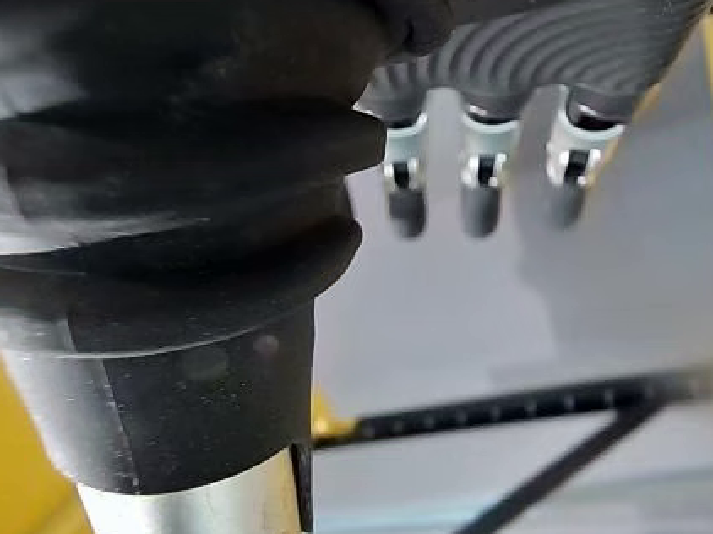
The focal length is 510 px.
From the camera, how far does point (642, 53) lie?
0.302 feet

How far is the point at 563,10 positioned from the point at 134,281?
75 mm

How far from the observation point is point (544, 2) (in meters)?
0.078

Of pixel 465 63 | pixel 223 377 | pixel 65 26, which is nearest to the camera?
pixel 65 26

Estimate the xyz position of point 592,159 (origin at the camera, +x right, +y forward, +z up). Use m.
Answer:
(0.075, 0.156, 0.034)

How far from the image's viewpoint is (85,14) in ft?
0.147

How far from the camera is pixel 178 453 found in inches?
2.85

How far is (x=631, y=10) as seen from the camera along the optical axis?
81 mm

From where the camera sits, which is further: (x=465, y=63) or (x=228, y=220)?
(x=465, y=63)

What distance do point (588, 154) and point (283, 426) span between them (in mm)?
125

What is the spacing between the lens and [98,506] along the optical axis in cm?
7.7

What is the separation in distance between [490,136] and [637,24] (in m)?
0.077

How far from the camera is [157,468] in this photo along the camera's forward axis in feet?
0.238

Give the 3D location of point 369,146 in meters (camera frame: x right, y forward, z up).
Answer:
(0.002, 0.066, 0.015)

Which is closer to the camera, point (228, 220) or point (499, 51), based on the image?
point (228, 220)

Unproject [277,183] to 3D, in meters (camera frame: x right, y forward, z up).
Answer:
(-0.008, 0.058, 0.009)

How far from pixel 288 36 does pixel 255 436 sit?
0.176 feet

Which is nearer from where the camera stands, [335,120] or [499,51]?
[335,120]

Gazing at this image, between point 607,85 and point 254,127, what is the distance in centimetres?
8.5

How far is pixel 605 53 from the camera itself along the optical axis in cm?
9.3

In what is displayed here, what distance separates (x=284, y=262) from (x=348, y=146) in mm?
16

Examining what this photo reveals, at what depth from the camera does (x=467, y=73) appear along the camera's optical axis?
100mm

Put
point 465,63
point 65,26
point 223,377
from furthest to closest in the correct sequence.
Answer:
1. point 465,63
2. point 223,377
3. point 65,26
